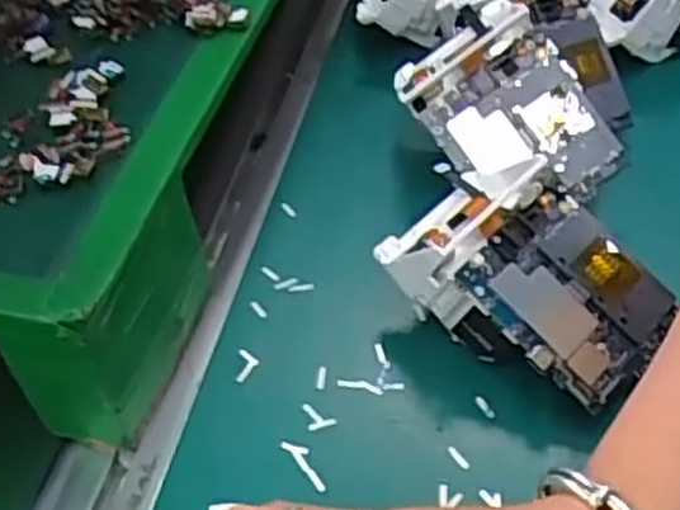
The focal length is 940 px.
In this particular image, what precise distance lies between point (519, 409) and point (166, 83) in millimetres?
208

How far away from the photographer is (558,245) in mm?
390

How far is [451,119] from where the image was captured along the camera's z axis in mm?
455

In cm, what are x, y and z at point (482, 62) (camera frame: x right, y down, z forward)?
(6.9, -9.3, 45.2)

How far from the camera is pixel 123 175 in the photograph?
37.7 centimetres

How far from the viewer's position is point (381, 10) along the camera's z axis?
1.790 ft

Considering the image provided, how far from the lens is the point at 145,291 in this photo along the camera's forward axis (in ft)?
1.224

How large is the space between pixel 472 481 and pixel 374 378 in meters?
0.065

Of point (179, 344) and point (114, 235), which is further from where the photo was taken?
point (179, 344)

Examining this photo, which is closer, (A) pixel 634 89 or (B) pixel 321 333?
(B) pixel 321 333

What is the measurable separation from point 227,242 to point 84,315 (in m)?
0.155

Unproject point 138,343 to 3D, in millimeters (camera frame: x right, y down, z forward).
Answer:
(-77, 34, 365)

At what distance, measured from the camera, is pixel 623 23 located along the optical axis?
506 millimetres

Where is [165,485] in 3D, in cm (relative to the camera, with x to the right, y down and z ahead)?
(-6.9, 9.1, 37.3)

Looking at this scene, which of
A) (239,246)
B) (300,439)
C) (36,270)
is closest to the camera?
(36,270)

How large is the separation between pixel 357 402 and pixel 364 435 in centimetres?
1.7

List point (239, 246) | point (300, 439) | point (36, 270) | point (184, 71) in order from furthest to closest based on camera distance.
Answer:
point (239, 246), point (184, 71), point (300, 439), point (36, 270)

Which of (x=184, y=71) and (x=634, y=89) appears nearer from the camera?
(x=184, y=71)

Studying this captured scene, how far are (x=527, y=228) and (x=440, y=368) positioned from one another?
7.1 centimetres

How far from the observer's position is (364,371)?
40.7cm

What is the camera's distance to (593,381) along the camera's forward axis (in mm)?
369

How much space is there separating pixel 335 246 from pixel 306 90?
12.9cm

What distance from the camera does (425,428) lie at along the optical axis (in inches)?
15.06
